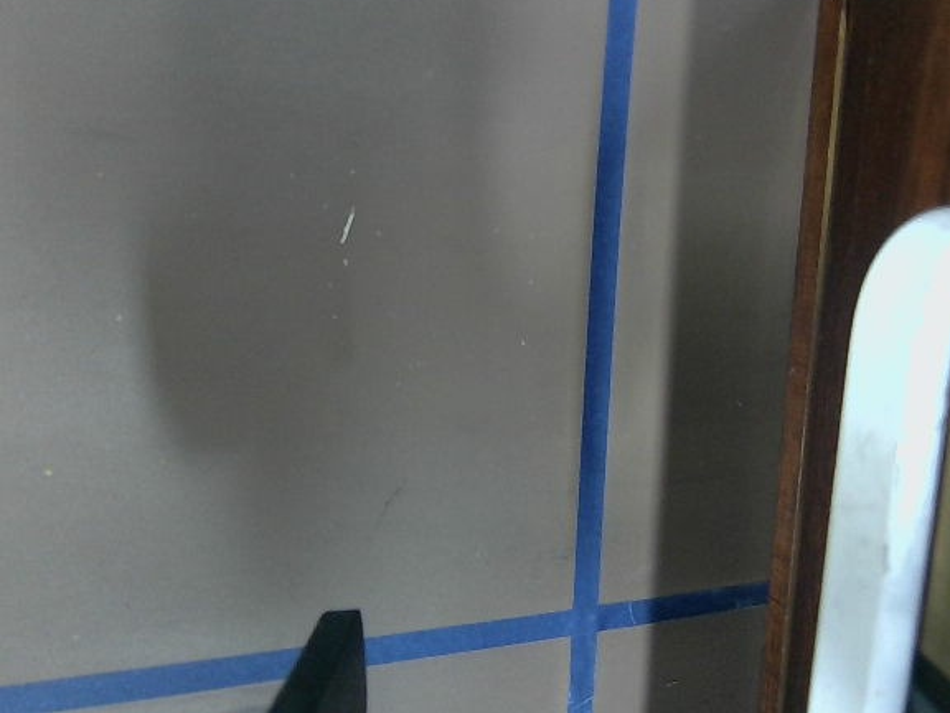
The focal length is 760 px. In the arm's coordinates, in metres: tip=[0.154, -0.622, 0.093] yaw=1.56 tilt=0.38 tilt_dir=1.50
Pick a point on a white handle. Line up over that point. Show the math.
White handle: at (891, 479)
Spot straight below the gripper: (464, 490)
Error right in the picture ≈ 0.039 m
Error up in the picture ≈ 0.037 m
Picture right, in the arm's axes = (cos(yaw), sin(yaw)) = (cos(1.56), sin(1.56)) = (0.011, 1.000)
Picture up, in the arm's axes = (-sin(yaw), cos(yaw)) = (-1.000, 0.011)
Move = error right · picture right + error up · picture up = 0.039 · (0.011, 1.000) + 0.037 · (-1.000, 0.011) = (-0.037, 0.039) m
New position = tip + move = (0.154, -0.622) + (-0.037, 0.039) = (0.117, -0.583) m
Length of the move = √((-0.037)² + 0.039²) = 0.054 m
Lined up before moving (within 0.02 m)? 0.054 ≥ 0.02, so no
